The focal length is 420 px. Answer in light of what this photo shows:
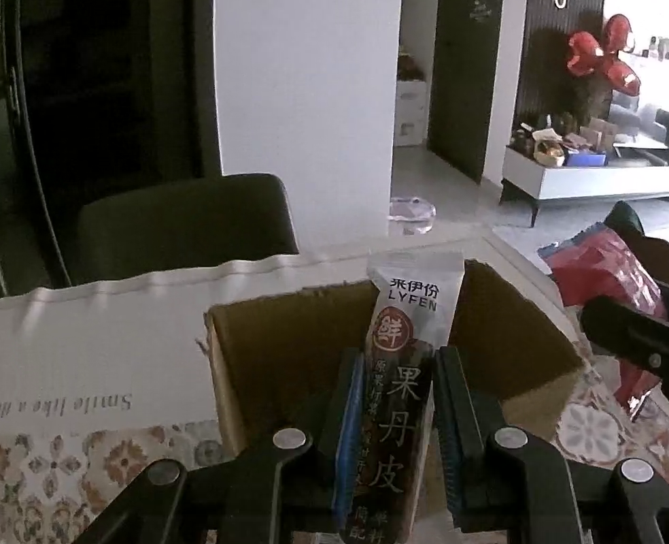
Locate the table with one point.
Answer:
(30, 357)

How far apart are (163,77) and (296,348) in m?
1.272

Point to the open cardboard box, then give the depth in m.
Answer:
(512,336), 0.316 m

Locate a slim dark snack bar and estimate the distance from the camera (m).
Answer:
(400, 404), 0.113 m

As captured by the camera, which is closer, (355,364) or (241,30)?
(355,364)

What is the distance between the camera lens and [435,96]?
3.218 metres

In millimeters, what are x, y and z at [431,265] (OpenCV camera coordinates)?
(34, -2, 146)

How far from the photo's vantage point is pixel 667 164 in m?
2.317

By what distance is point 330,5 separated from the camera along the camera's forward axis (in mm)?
1102

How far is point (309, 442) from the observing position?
0.080 metres

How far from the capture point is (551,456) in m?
0.068

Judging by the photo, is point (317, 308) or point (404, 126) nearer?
point (317, 308)

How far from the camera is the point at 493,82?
2431 mm

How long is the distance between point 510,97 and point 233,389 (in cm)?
253.1

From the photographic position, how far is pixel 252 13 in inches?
41.69

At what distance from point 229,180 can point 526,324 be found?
515 mm

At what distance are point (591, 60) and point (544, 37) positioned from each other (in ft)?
1.077

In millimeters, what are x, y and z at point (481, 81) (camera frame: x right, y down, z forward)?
(985, -1327, 2559)

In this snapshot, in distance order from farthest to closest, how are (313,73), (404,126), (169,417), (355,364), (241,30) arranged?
(404,126) > (313,73) > (241,30) > (169,417) > (355,364)

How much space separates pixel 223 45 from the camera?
1.093 meters
